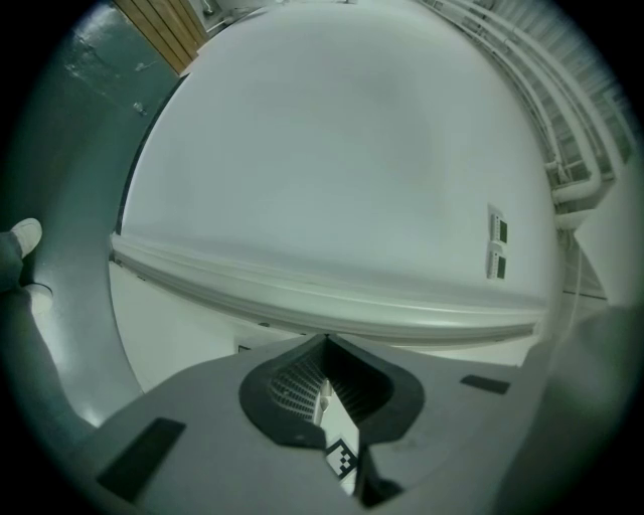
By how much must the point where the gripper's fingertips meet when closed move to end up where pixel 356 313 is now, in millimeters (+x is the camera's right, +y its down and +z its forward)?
(69, 62, 195)

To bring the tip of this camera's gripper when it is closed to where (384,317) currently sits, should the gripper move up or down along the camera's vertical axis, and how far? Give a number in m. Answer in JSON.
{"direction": "down", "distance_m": 0.074}

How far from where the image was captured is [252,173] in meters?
0.318

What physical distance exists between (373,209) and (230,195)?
1.107 feet

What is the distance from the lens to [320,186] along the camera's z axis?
31.4cm

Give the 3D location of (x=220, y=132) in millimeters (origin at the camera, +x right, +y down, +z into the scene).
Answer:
(-289, -369, 315)

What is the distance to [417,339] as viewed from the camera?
297 mm

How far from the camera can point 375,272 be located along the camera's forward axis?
31.6 centimetres

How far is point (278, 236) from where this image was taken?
1.055 feet

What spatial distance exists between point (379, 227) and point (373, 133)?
0.247 m

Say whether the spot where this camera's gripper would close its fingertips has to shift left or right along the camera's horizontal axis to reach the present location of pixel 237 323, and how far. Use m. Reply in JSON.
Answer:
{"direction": "left", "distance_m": 0.188}

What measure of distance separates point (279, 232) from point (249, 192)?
4.95 inches

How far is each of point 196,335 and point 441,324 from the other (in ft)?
2.023

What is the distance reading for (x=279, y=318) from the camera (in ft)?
1.009

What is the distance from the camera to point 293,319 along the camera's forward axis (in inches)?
12.13

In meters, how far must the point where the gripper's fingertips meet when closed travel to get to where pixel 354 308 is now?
0.211

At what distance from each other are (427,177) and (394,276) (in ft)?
0.858

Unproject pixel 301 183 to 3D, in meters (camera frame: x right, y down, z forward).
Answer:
(-0.042, -0.168, 0.315)

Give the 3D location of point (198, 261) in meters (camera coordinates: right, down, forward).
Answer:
(-0.306, 0.005, 0.321)

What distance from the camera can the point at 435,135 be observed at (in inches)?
11.66

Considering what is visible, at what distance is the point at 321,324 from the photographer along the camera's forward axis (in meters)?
0.307

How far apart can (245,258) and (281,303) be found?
13.1cm
